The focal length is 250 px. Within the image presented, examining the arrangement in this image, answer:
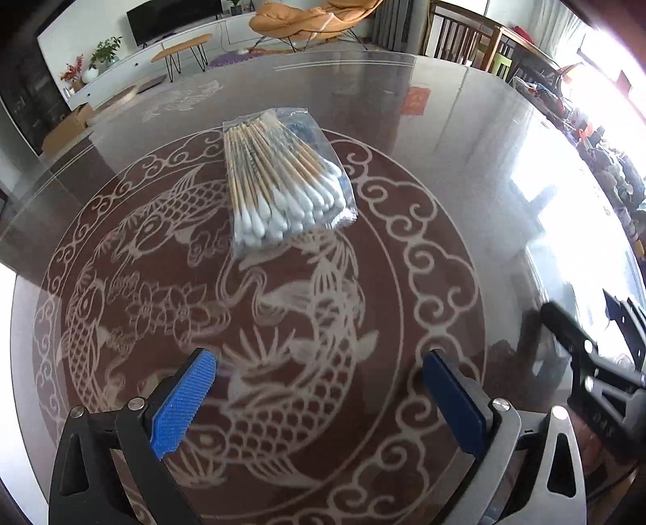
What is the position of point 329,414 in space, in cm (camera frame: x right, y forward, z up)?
(0.7, 10.8, -6.4)

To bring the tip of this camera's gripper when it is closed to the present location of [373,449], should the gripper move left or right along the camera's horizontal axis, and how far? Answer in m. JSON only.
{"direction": "right", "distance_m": 0.029}

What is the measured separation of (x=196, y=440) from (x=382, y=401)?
0.099 m

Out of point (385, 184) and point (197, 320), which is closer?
point (197, 320)

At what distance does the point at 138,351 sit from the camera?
0.117m

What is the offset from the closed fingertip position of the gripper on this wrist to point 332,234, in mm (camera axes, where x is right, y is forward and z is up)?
(10, 12, 62)

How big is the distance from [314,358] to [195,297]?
0.074m

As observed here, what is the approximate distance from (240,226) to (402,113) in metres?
0.195

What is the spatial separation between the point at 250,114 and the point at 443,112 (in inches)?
8.01

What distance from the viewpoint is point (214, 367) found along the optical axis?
0.111 metres

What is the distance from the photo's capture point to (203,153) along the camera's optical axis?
17.2cm

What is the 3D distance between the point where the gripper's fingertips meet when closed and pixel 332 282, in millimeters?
35

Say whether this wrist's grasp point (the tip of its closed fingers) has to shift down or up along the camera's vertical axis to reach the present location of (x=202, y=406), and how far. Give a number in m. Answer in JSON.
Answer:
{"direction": "down", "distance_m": 0.030}

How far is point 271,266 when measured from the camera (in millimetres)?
135

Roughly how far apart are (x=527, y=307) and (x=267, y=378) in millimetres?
171

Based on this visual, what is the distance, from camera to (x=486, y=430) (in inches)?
2.09

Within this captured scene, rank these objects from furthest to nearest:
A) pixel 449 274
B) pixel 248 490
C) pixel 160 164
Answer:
pixel 160 164
pixel 449 274
pixel 248 490

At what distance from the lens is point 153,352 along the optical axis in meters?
0.117

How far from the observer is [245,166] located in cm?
15.0

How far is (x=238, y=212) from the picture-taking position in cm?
13.4

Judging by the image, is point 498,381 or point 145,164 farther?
point 145,164

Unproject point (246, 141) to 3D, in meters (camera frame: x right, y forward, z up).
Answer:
(-0.052, 0.161, 0.104)

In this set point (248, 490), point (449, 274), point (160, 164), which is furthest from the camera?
point (160, 164)

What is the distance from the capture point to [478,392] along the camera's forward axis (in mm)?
71

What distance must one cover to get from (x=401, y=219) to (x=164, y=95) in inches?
14.29

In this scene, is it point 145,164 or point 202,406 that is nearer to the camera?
point 202,406

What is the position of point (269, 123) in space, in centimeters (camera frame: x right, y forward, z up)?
(-3.7, 16.6, 12.4)
